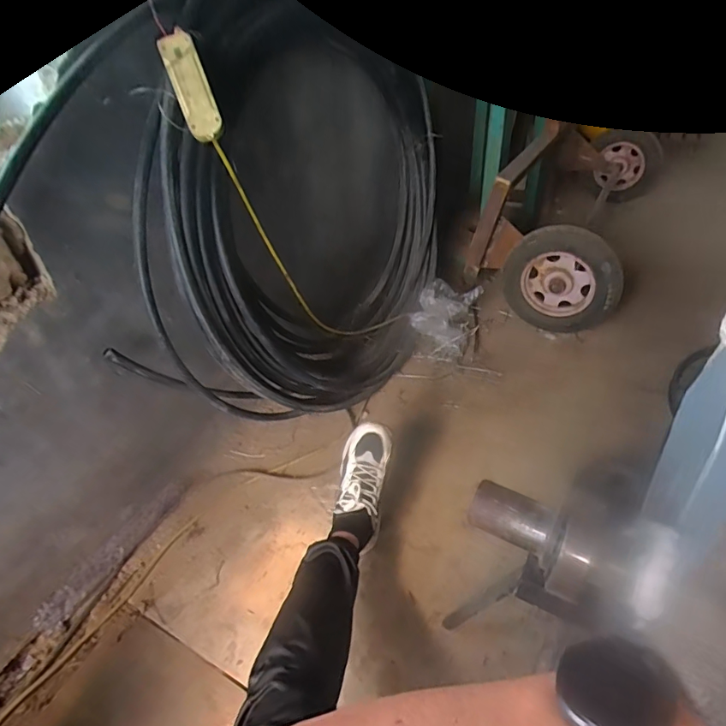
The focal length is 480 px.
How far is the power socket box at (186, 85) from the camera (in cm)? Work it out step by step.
Edge pixels: (170, 33), (212, 141)
True size ≈ 19.6 cm
Apparent size = √((212 − 170)² + (141 − 33)²) = 116 px
Depth = focal length × true size / apparent size = 480 × 19.6 / 116 = 81.1 cm
